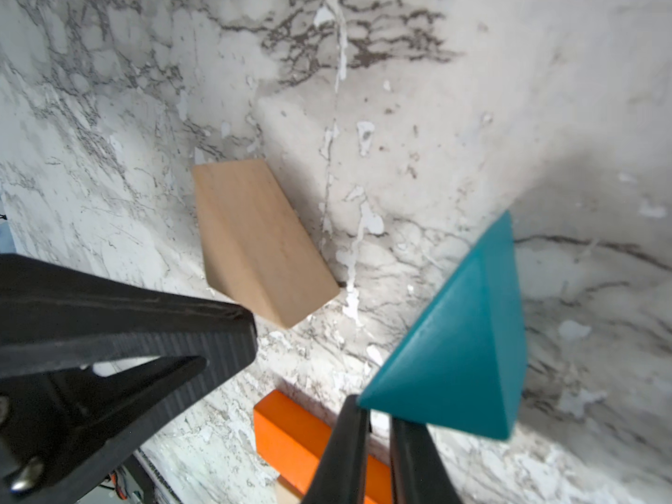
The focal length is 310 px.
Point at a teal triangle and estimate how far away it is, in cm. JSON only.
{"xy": [425, 384], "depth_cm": 7.3}
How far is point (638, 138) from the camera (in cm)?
6.3
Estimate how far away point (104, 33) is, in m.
0.164
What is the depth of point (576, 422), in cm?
8.4
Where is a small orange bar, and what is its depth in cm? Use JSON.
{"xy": [291, 432], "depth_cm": 13.7}
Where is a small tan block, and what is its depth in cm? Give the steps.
Location: (266, 267)
Edges: (205, 268), (295, 215)
Apparent span = √((295 − 205)² + (268 − 215)²) = 104 px
Physical span ≈ 3.5 cm
Depth = focal length × physical span ÷ apparent span = 310 × 3.5 ÷ 104 = 10.4 cm
